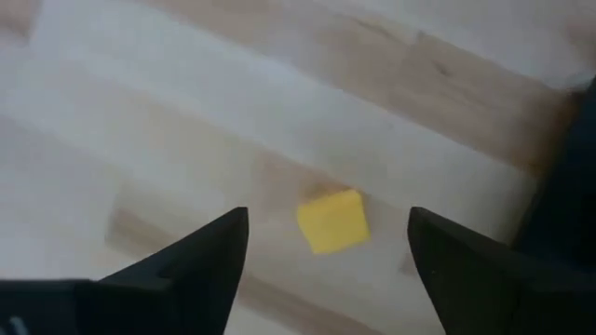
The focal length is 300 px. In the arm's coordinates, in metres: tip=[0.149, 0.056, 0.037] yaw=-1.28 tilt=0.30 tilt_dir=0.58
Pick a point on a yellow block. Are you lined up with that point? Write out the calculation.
Yellow block: at (331, 221)
Spot straight below the gripper: (330, 199)
Gap right in the picture ≈ 0.001 m
Gap up in the picture ≈ -0.012 m
Picture right, in the arm's axes = (cos(yaw), sin(yaw)) = (cos(-1.28), sin(-1.28)) = (0.287, -0.958)
Picture up, in the arm's axes = (-sin(yaw), cos(yaw)) = (0.958, 0.287)
Move = gap right * picture right + gap up * picture up = 0.001 * (0.287, -0.958) + (-0.012) * (0.958, 0.287) = (-0.011, -0.004) m
Goal = tip + move = (0.149, 0.056) + (-0.011, -0.004) = (0.138, 0.052) m
Distance to move = sqrt((-0.011)^2 + (-0.004)^2) = 0.012 m
Lined up (within 0.02 m)? 0.012 < 0.02, so yes
